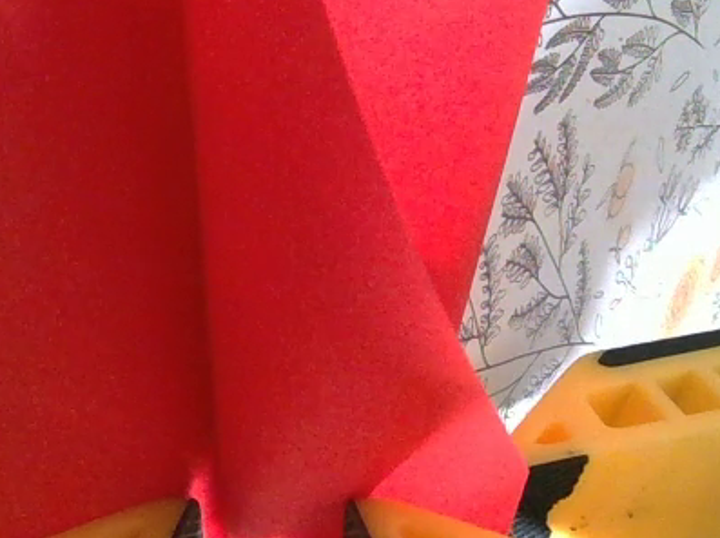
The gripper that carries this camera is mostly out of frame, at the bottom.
the red paper at (x=209, y=75) lateral offset from jaws (inches; positive means right) ... -0.3
gripper-frame vertical shift to the red paper at (x=209, y=75) (inches; count up as positive) ... 2.3
camera range to the red paper at (x=209, y=75) (inches) ... 2.8
